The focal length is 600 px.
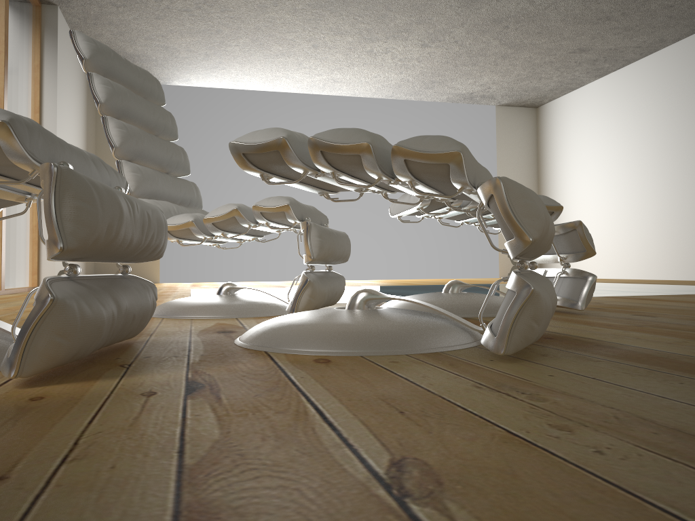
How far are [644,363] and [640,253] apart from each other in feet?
21.0

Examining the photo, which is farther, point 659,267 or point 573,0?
point 659,267

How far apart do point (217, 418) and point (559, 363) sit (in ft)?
1.90

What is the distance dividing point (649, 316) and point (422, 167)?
116cm

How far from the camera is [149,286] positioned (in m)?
1.29

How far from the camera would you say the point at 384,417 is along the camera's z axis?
620 millimetres

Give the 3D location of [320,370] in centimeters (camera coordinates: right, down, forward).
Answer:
(-4, 19, 92)

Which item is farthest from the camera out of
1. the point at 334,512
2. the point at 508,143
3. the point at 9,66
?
the point at 508,143

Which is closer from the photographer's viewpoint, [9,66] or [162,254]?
[162,254]

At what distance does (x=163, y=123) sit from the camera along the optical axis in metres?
2.37

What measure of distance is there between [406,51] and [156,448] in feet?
20.7

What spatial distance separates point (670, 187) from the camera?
20.6 feet

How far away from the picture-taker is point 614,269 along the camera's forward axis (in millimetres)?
7102

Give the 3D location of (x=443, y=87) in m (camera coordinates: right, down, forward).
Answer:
(1.23, -1.97, 7.68)

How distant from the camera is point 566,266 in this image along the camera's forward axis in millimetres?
2026

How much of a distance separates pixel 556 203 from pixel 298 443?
1.58 meters

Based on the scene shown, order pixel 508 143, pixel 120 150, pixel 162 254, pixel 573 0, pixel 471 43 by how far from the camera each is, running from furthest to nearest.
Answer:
pixel 508 143 → pixel 471 43 → pixel 573 0 → pixel 120 150 → pixel 162 254

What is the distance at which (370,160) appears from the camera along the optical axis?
3.50 feet

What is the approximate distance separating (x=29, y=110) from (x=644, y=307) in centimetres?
470

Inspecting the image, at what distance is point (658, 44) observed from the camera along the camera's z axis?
625 centimetres

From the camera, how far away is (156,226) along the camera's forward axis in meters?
1.18

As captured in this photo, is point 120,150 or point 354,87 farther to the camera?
point 354,87

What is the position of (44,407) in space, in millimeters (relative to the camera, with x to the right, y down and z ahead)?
(-344, 187, 683)
